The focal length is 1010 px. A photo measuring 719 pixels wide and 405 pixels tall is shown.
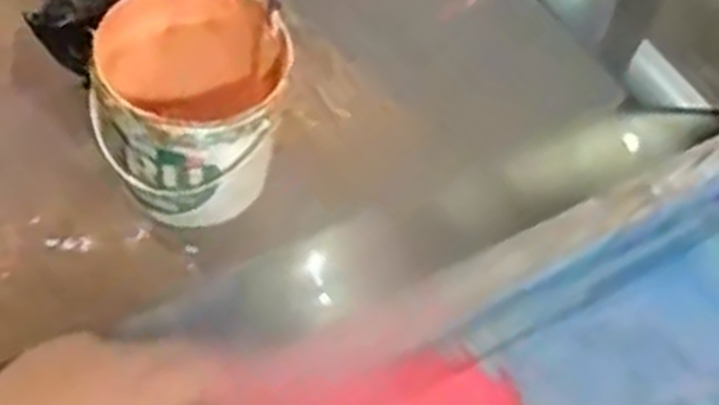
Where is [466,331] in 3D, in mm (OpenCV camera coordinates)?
(70, 86, 677)

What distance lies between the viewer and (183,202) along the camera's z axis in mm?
665

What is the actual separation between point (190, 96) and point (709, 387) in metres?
0.408

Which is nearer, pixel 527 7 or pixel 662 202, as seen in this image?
pixel 662 202

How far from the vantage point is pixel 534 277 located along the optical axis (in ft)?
2.278

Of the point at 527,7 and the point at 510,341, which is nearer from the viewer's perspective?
the point at 510,341

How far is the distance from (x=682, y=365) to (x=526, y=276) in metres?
0.119

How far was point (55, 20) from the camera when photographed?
2.511 feet

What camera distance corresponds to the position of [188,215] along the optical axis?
70.7 centimetres

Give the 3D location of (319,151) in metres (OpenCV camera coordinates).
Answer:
(-0.030, -0.039, 0.761)

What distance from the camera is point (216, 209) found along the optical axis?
717 mm

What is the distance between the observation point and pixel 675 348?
70.1 centimetres

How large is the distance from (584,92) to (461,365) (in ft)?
0.989

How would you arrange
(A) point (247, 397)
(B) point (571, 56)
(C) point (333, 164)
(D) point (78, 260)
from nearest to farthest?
(A) point (247, 397)
(D) point (78, 260)
(C) point (333, 164)
(B) point (571, 56)

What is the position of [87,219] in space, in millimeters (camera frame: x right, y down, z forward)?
(-189, 12, 687)

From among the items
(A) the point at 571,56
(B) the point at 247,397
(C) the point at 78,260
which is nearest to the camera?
(B) the point at 247,397

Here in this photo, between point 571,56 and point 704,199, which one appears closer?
point 704,199

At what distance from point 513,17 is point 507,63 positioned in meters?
0.048

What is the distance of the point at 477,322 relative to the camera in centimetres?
68.3

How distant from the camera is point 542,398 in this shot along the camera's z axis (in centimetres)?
66.2

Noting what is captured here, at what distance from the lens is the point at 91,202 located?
690 millimetres

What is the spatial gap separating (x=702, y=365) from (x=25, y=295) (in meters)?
0.457

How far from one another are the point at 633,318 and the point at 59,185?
411 mm
